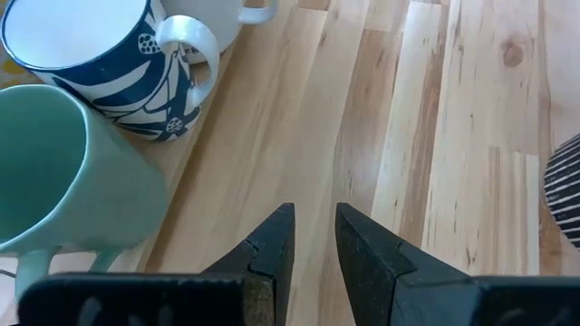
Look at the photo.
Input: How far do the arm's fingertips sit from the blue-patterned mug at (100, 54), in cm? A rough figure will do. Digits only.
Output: 14
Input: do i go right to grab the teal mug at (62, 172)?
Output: No
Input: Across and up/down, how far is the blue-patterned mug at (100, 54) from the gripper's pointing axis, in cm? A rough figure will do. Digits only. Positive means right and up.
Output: [-11, 6]
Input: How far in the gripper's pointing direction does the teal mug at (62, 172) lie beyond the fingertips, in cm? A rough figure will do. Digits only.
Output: 9
